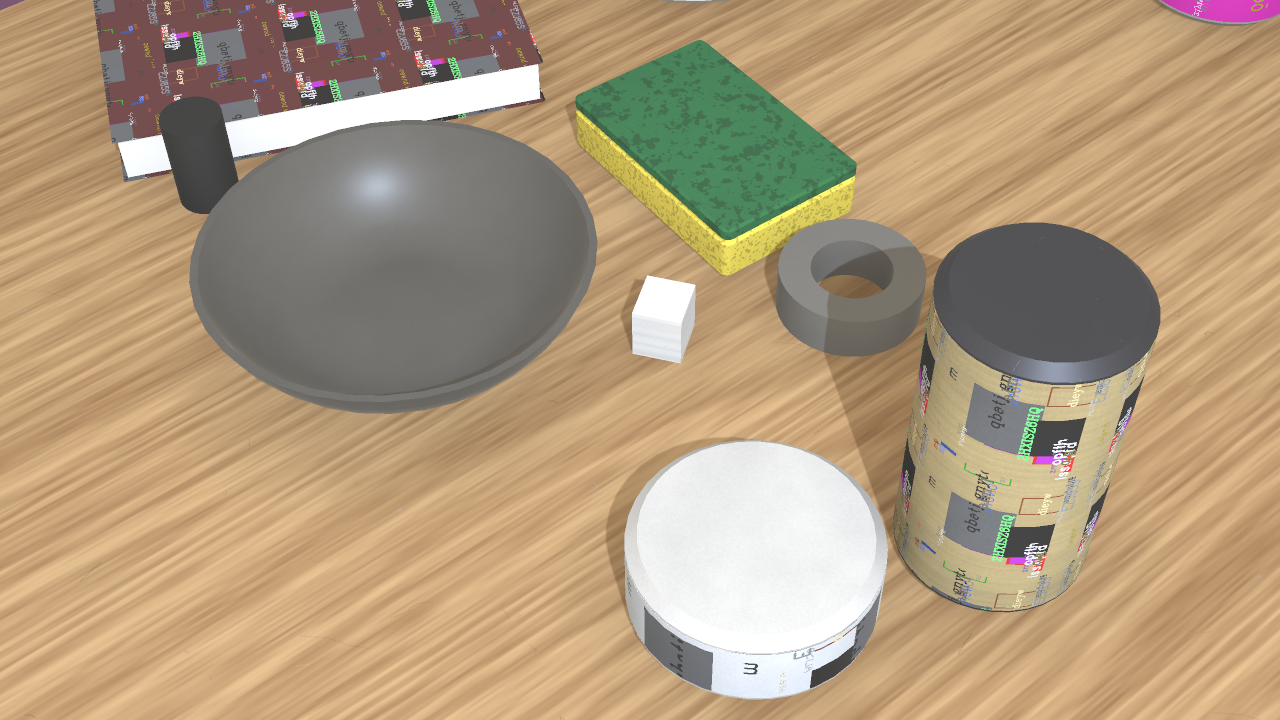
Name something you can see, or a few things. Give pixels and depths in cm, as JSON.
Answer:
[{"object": "block", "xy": [663, 319], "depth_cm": 62.2}, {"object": "sponge", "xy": [714, 155], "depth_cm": 67.8}]

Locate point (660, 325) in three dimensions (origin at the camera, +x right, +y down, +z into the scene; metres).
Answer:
(0.008, -0.013, 0.624)

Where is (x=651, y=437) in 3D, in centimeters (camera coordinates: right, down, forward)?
(0.4, 2.8, 61.2)

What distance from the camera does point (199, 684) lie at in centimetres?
54.3

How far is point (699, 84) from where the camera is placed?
70.9 cm

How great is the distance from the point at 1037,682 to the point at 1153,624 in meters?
0.05

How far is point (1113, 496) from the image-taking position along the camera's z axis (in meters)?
0.59

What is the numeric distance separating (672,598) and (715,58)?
0.938 feet

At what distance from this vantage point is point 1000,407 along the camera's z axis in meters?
0.48

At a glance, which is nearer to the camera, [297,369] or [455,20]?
[297,369]

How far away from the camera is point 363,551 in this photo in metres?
0.58

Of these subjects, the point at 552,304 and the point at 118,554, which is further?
the point at 552,304

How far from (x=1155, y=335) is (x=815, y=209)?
0.702ft

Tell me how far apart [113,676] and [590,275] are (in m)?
0.21

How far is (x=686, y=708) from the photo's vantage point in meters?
0.54

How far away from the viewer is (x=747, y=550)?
0.53 meters

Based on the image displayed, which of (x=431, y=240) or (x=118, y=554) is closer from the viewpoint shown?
(x=118, y=554)

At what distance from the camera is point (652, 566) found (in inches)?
20.89
